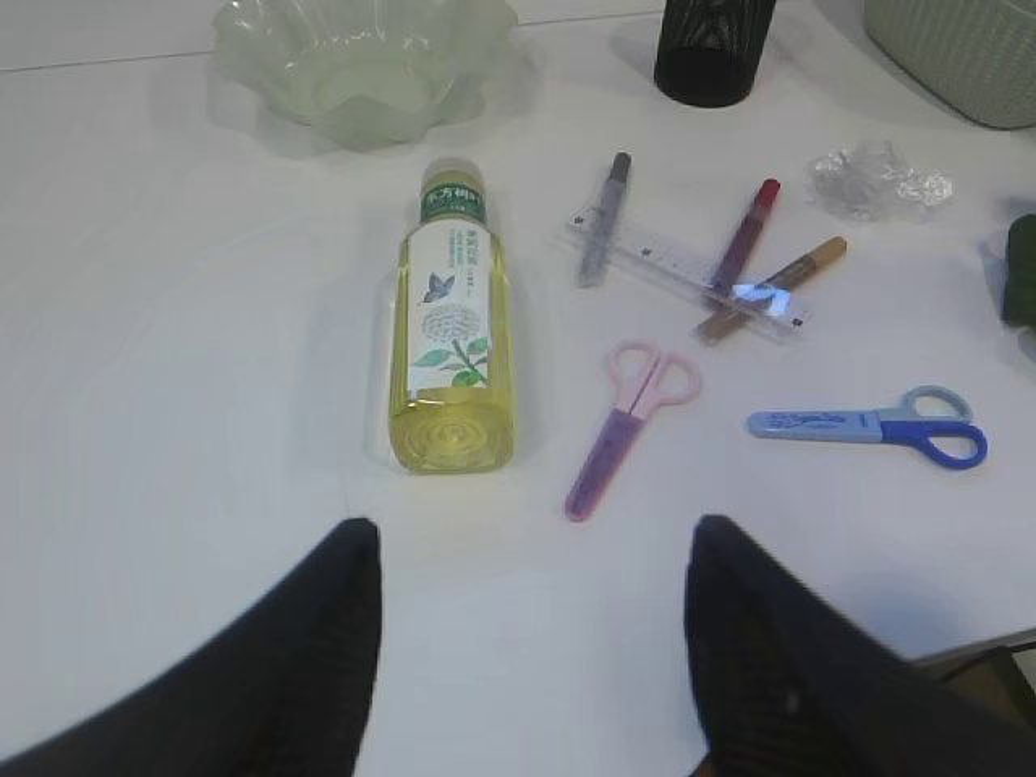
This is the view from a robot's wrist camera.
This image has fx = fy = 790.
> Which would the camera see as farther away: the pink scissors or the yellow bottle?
pink scissors
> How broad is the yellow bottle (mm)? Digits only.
57
